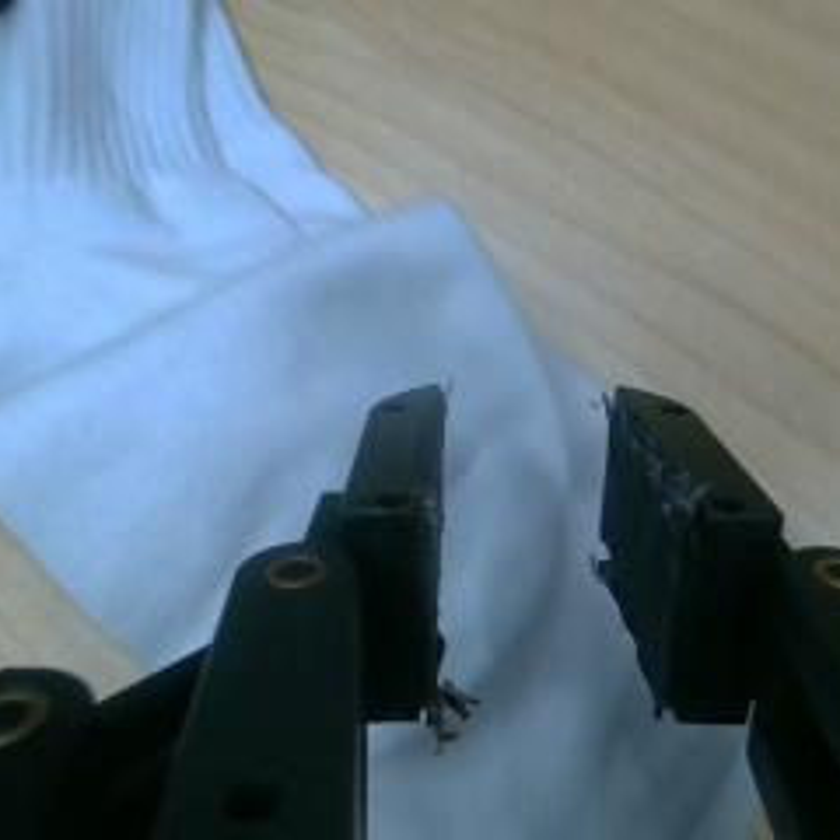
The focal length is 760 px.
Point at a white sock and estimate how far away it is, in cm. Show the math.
Location: (148, 316)
Edge pixels: (126, 643), (474, 236)
Apparent size = sqrt((474 - 126)^2 + (643 - 236)^2) = 535 px
Physical size: about 9.1 cm
Depth = focal length * physical size / apparent size = 760 * 9.1 / 535 = 12.9 cm
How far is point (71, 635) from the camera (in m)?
0.140
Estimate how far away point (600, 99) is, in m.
0.175
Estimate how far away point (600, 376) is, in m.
0.152
